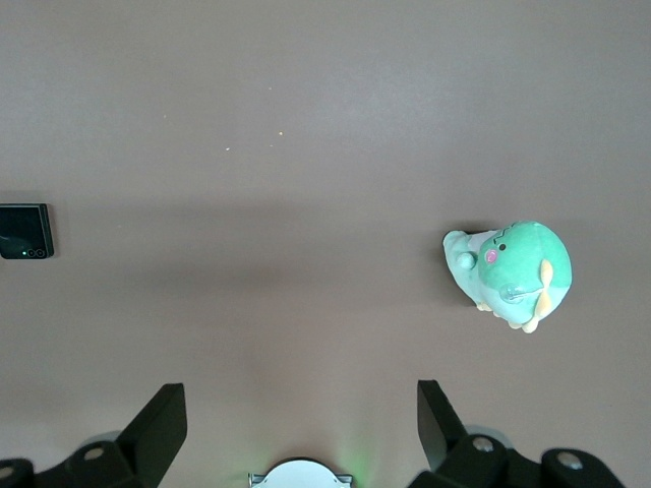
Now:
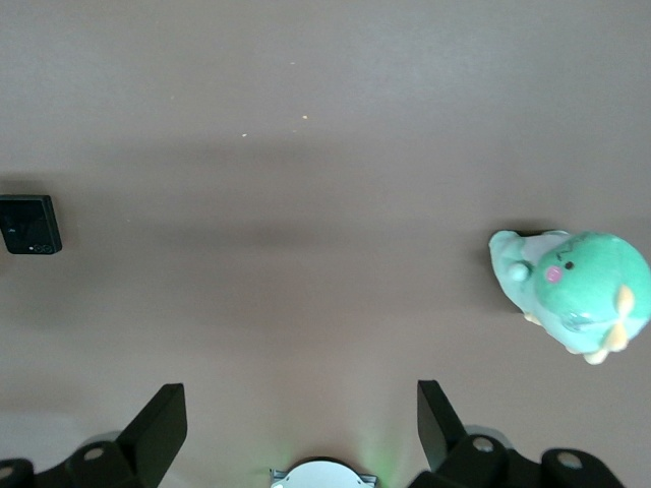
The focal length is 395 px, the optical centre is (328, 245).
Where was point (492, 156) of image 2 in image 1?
[440, 166]
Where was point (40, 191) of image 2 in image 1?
[36, 200]
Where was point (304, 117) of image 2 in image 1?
[280, 133]
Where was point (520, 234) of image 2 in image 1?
[468, 233]
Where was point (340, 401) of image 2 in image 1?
[315, 398]
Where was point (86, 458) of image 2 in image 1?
on the gripper
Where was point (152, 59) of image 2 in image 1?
[148, 84]
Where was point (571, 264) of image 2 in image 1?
[503, 246]
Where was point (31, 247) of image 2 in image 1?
[24, 252]
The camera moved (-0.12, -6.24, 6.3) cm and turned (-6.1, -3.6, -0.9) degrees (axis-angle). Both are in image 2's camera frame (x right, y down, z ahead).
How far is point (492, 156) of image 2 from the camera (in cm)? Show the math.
In image 1: (440, 166)
Lens distortion: small
With the camera's turn undone = (440, 166) rotated by (6.1, 3.6, 0.9) degrees = (473, 121)
Disparity in y = 121 - 156 = -35 px
Pixels from centre = 121 - 245 = -124 px
Depth = (focal length * move down - pixels from centre * move ahead) / disparity = (395 * (-6.24) - (-124) * 6.3) / (-35) = (-2464.8 - (-781.2)) / (-35) = -1683.6 / (-35) = 48.1 cm
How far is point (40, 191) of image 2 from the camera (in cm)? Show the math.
In image 1: (36, 200)
Lens distortion: small
With the camera's turn undone = (36, 200) rotated by (6.1, 3.6, 0.9) degrees = (69, 155)
Disparity in y = 155 - 191 = -36 px
Pixels from centre = 155 - 245 = -90 px
Depth = (focal length * move down - pixels from centre * move ahead) / disparity = (395 * (-6.24) - (-90) * 6.3) / (-36) = (-2464.8 - (-567)) / (-36) = -1897.8 / (-36) = 52.7 cm
